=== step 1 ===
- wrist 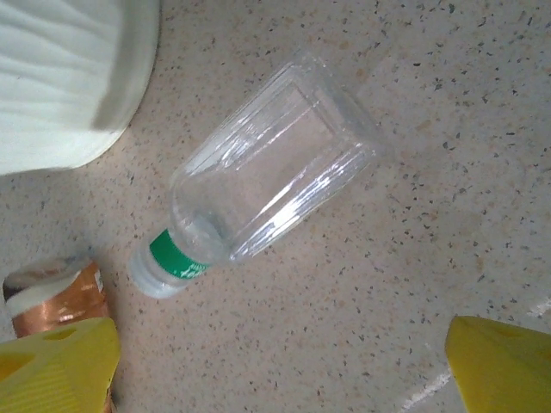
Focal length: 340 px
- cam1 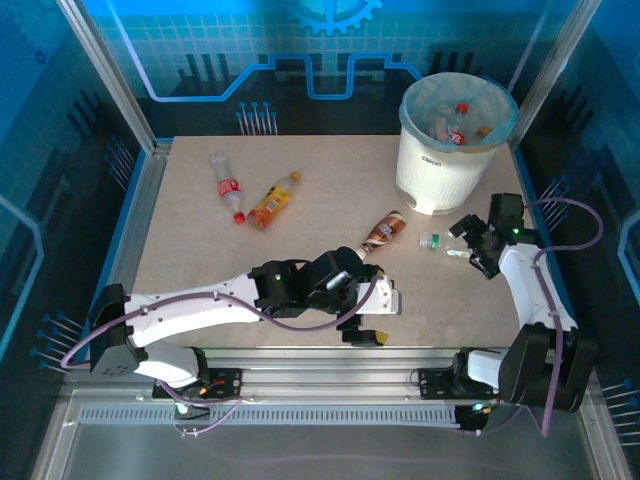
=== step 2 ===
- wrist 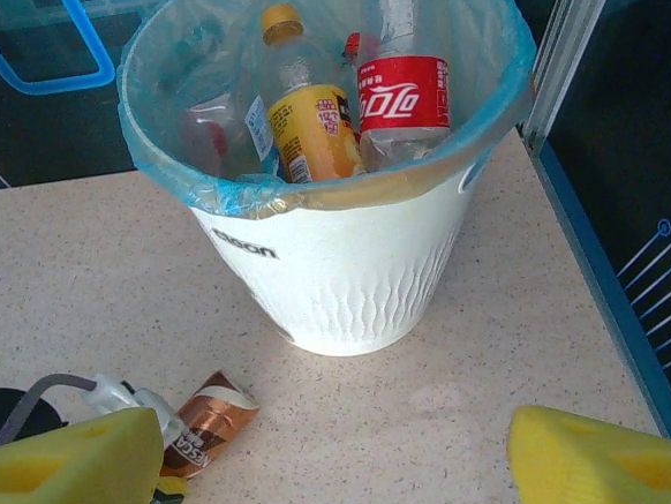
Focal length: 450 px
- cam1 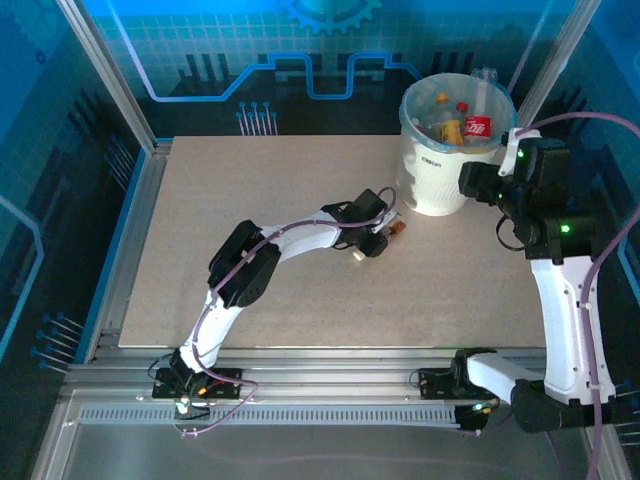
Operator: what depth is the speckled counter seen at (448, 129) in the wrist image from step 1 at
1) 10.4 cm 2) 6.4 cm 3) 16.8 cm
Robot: 3)
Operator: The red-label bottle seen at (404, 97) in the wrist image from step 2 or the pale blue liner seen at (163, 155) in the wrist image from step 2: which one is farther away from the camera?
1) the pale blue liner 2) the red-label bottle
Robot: 2)
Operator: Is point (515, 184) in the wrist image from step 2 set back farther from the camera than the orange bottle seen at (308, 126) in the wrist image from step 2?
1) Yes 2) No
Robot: 1)
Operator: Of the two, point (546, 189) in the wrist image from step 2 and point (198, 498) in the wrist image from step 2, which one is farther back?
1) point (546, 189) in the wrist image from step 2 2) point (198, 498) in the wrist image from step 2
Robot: 1)
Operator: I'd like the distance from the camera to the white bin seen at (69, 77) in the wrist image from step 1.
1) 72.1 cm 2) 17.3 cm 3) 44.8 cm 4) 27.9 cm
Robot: 2)
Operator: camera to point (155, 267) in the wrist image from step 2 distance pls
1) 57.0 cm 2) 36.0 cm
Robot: 1)
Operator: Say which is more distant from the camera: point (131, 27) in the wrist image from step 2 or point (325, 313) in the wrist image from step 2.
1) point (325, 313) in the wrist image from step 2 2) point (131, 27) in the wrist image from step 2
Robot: 2)
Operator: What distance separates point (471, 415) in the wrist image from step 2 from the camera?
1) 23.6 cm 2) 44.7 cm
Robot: 2)
